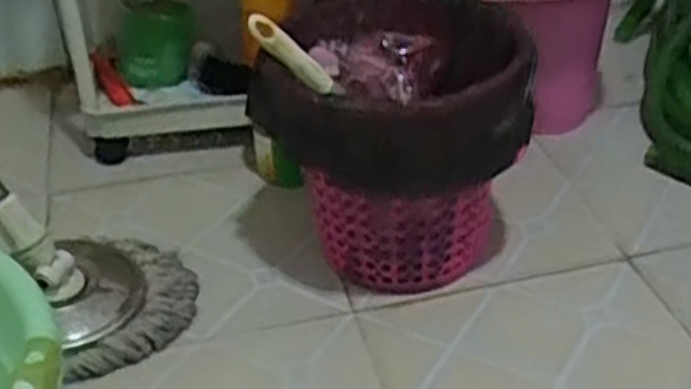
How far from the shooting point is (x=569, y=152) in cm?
110.4

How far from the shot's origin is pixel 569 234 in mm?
942

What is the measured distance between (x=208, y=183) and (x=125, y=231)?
0.12 metres

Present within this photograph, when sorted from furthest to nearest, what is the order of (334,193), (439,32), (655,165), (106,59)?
1. (106,59)
2. (655,165)
3. (439,32)
4. (334,193)

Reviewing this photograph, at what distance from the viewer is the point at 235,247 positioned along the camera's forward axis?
3.033 feet

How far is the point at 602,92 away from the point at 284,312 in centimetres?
67.1

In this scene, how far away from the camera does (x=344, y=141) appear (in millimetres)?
766

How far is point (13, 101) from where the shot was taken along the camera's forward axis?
45.53 inches

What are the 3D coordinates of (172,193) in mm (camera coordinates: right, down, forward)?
(-199, -1, 1042)

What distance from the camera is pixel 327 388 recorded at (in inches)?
31.63

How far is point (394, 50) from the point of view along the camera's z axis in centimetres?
87.4

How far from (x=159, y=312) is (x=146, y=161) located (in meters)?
0.29

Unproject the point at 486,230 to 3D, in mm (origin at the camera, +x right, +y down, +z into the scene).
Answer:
(139, 35, 876)

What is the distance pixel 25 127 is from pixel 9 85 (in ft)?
0.40

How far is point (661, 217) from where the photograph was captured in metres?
0.95

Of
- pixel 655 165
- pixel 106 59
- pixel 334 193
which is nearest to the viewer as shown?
pixel 334 193

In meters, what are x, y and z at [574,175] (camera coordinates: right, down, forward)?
(0.263, -0.022, 1.023)

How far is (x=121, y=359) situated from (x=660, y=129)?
71.3cm

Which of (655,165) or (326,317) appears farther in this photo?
(655,165)

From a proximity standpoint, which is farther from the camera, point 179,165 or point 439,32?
point 179,165

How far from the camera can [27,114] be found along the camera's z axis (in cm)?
113.9

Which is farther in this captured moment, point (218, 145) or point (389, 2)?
point (218, 145)

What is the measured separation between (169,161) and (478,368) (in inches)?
18.87
